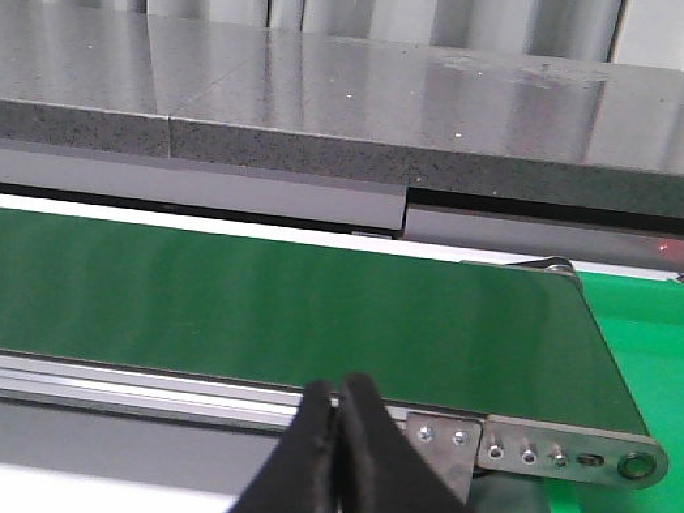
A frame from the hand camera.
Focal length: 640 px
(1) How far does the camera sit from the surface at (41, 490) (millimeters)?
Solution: 316 mm.
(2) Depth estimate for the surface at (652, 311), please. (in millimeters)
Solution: 497 mm.
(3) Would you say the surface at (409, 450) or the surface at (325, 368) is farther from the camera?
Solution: The surface at (325, 368).
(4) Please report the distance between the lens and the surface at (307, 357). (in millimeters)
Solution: 315 mm.
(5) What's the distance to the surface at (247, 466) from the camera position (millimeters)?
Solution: 342 mm.
